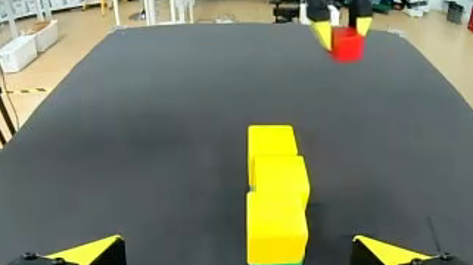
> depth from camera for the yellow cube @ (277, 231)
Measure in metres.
0.149 metres.
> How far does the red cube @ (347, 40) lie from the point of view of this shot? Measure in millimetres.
The red cube @ (347, 40) sits about 313 millimetres away.
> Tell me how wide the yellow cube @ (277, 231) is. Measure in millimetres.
That'd be about 30 millimetres.
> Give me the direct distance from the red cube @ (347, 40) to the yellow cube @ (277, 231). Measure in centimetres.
Close to 23.8 centimetres.
